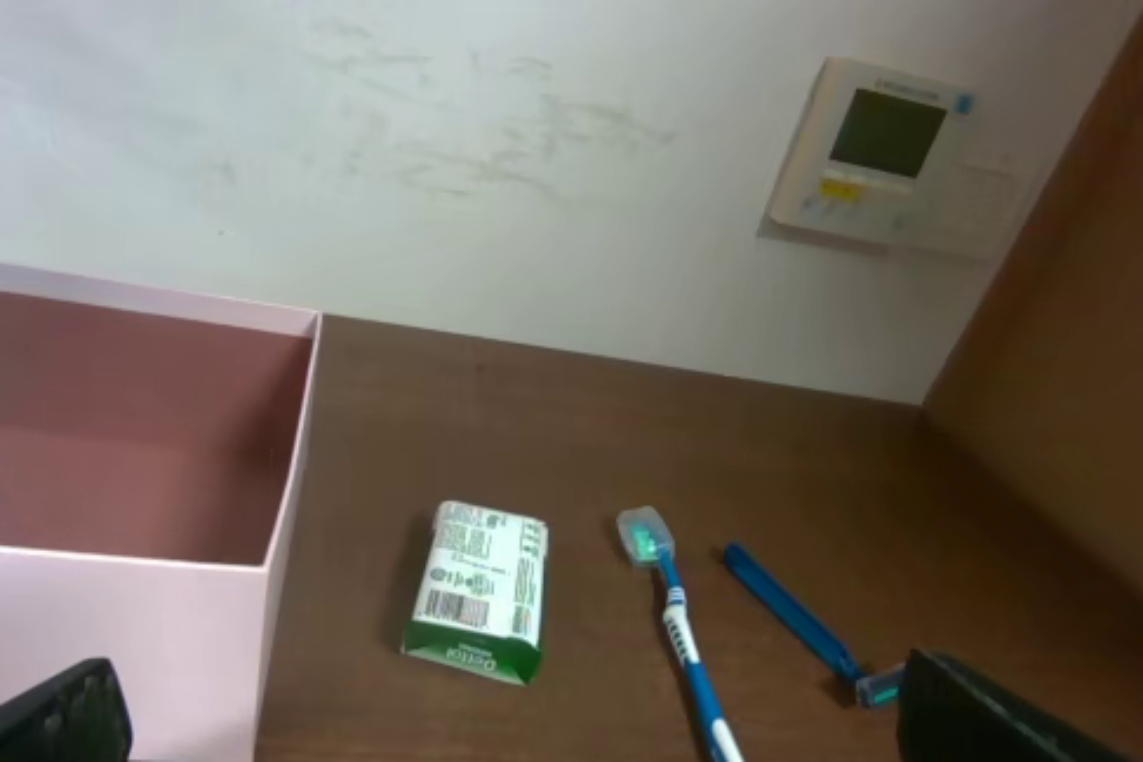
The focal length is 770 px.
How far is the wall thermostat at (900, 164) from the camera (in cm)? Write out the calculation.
Real span ≈ 12.5 cm
Endpoints: (881, 243), (922, 79)
Span in the image = √((922 − 881)² + (243 − 79)²) = 169 px
Distance from the camera = focal length × real span ÷ span in the image = 770 × 12.5 ÷ 169 = 57.0 cm
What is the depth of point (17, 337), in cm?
36.6
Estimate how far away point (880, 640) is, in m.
0.40
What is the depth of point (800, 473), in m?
0.55
